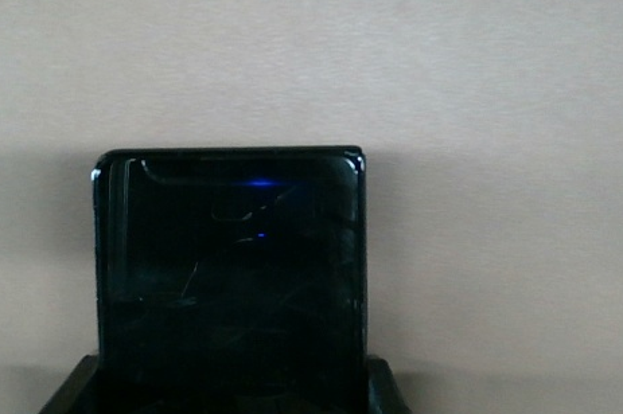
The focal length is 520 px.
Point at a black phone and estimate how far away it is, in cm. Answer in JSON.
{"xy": [232, 249], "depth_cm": 12.9}
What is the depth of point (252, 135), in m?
0.143
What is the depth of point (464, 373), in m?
0.147
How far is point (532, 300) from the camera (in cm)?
14.4
